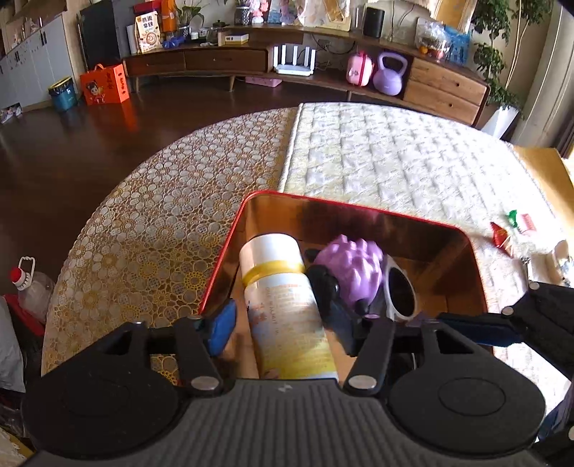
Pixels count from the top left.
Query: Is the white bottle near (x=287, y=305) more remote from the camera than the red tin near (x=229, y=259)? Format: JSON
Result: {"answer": false}
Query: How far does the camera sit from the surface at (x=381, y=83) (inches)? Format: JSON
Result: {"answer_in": 51.6}
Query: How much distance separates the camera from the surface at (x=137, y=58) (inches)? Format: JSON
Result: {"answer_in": 55.4}
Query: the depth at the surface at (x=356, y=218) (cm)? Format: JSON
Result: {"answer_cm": 19.7}
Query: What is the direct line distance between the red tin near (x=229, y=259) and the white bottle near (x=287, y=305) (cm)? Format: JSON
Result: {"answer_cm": 5.9}
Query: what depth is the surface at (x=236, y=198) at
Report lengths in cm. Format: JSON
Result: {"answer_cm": 28.4}
